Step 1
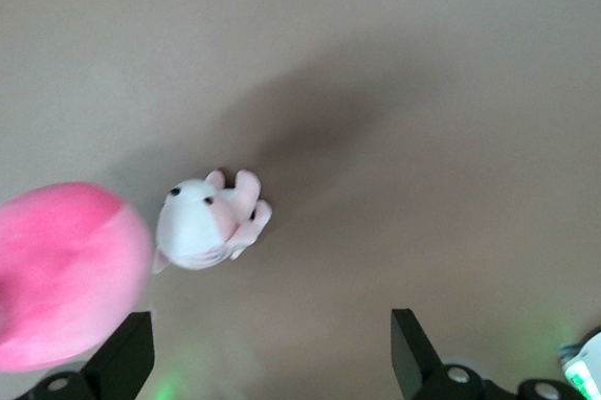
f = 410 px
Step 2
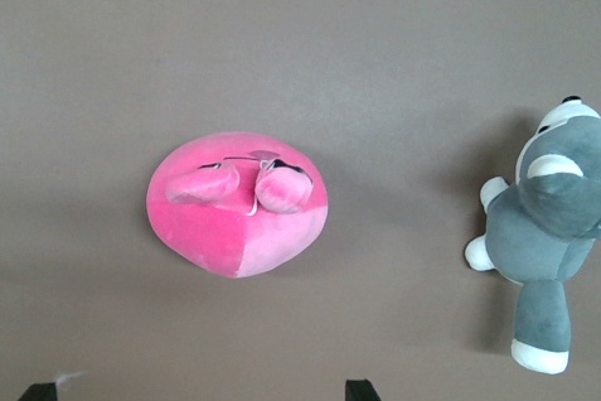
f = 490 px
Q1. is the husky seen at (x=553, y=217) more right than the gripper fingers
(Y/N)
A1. Y.

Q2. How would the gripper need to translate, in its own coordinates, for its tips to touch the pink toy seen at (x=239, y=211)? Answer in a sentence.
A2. The fingertips need to go 1.8cm to the right, 2.9cm up and 27.9cm forward.

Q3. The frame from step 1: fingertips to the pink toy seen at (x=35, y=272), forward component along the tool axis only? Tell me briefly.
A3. Estimated 16.3cm.

